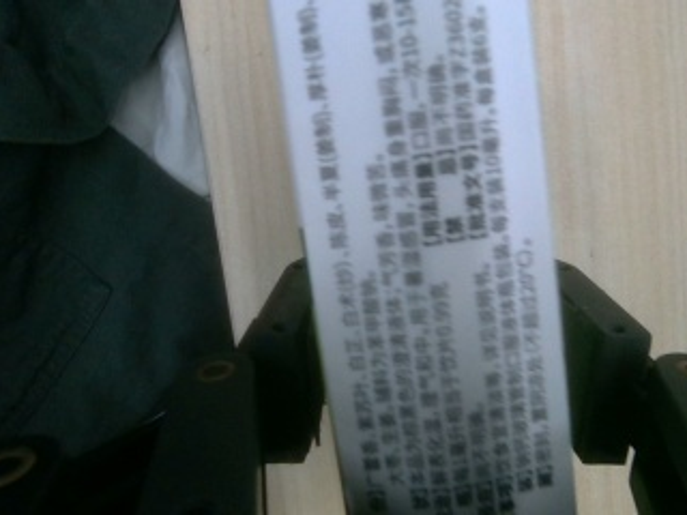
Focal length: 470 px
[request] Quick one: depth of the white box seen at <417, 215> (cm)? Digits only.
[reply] 4.9
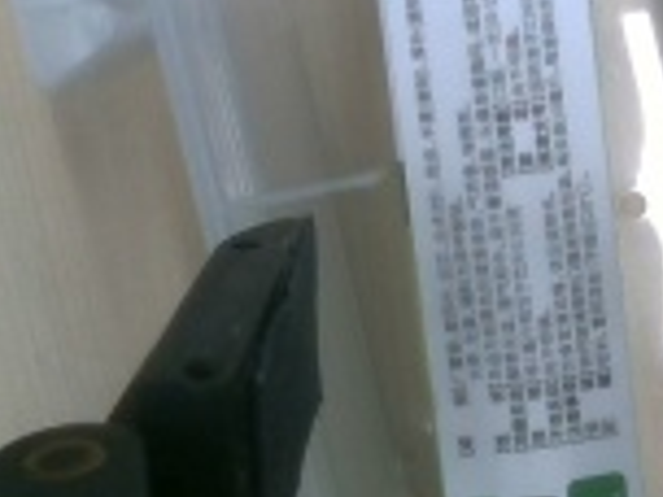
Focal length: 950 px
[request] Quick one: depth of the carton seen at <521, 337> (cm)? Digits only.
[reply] 12.7
